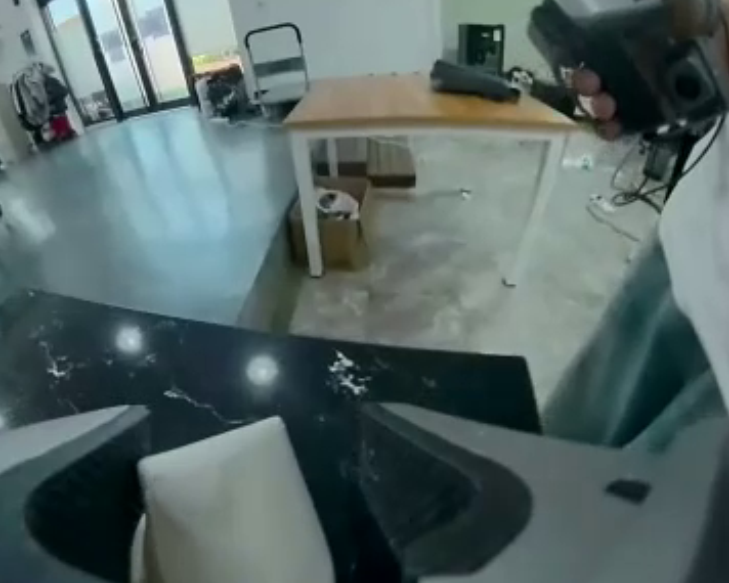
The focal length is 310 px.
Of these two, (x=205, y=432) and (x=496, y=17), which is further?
(x=496, y=17)

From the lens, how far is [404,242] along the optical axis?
185.2cm

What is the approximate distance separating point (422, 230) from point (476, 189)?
0.735 meters

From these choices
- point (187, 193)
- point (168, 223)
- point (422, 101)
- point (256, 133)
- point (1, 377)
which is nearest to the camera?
point (1, 377)

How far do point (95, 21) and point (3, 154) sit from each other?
9.960 feet

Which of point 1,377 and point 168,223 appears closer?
point 1,377

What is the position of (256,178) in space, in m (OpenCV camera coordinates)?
(-0.646, -0.710, 1.772)

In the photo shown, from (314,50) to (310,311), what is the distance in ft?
11.024

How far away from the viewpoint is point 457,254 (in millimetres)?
1801

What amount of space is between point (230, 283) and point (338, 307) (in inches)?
21.02

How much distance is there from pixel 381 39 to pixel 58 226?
12.490 feet

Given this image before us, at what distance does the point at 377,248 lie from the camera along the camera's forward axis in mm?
1799

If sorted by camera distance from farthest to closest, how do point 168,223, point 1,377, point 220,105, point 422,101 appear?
point 220,105, point 168,223, point 422,101, point 1,377

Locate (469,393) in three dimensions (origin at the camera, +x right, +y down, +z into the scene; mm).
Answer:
(67, 63, 197)

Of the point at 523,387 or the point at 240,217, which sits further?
the point at 240,217

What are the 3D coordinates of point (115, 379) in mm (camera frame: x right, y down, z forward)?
(-175, 72, 176)

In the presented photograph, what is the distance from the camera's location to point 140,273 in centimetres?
114.9

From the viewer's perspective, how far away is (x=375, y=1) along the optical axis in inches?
105.38

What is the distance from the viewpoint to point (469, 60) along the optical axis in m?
3.234

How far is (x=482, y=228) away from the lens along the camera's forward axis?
1989mm

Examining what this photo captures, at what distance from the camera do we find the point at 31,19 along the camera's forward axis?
1.779m

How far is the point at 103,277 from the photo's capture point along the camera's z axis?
1.125 m

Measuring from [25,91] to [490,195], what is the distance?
21.653 feet
